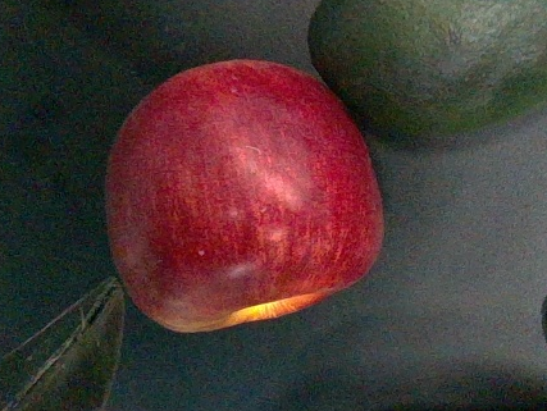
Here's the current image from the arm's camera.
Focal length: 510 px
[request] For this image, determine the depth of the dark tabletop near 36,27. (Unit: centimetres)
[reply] 21.4 cm
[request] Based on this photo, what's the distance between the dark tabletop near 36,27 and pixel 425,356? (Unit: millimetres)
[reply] 205 mm
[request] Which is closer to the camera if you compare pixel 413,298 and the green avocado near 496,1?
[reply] the green avocado near 496,1
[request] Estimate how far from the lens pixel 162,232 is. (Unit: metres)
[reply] 0.120 m
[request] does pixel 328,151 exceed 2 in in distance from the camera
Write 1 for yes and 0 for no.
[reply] 1
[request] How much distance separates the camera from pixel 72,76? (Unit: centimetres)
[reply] 21.3 cm
